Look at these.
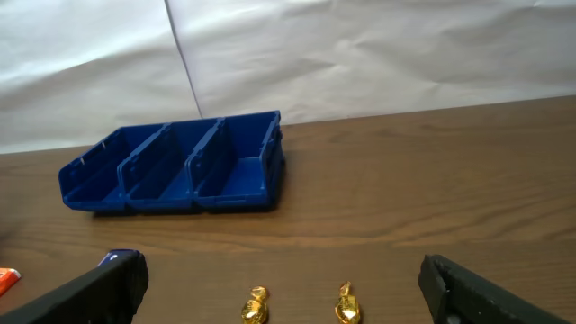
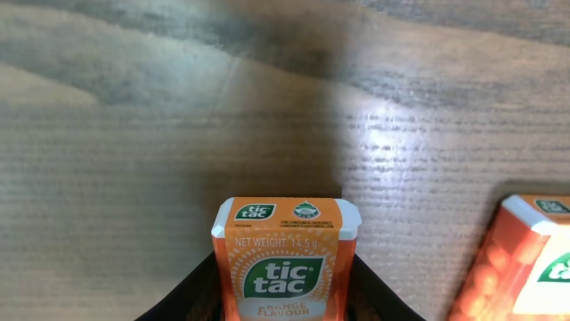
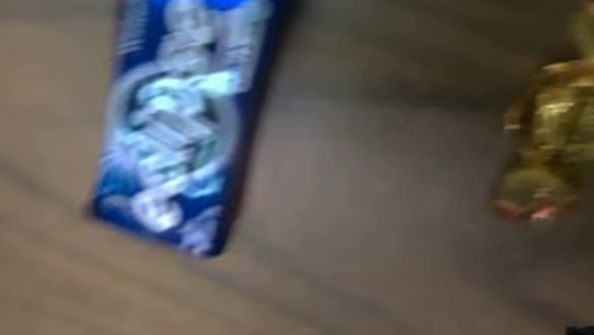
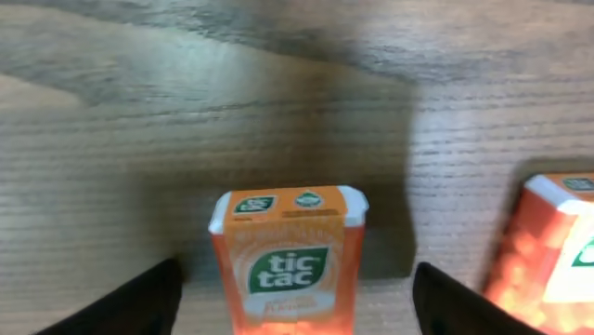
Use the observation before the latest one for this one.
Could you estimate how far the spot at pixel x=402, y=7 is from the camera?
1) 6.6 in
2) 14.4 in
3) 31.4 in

1

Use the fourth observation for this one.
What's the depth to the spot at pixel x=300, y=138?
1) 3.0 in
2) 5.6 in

1

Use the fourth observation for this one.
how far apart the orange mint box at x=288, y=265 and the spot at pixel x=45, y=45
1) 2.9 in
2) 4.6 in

1

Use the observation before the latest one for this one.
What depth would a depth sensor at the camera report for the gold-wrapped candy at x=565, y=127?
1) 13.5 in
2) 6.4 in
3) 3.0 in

2

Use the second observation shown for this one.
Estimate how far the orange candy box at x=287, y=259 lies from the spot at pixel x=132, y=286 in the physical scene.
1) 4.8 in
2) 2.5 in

2

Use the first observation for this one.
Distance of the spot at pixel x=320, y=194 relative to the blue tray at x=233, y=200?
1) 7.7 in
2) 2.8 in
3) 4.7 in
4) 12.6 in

3

